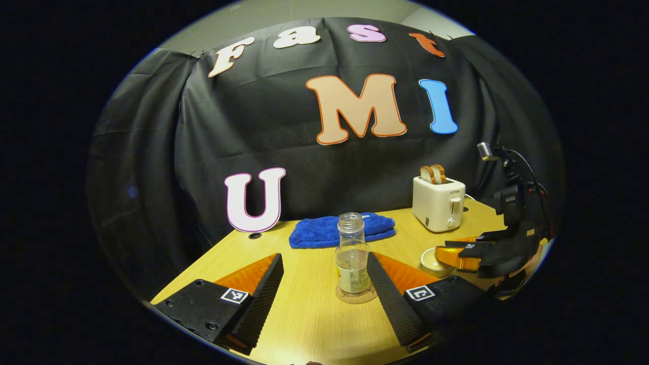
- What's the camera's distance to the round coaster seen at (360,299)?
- 0.215 meters
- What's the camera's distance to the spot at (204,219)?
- 0.624 meters
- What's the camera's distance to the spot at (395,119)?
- 0.519 meters
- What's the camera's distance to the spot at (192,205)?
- 0.581 meters
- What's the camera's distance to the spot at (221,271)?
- 0.312 meters
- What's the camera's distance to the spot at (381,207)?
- 0.620 meters
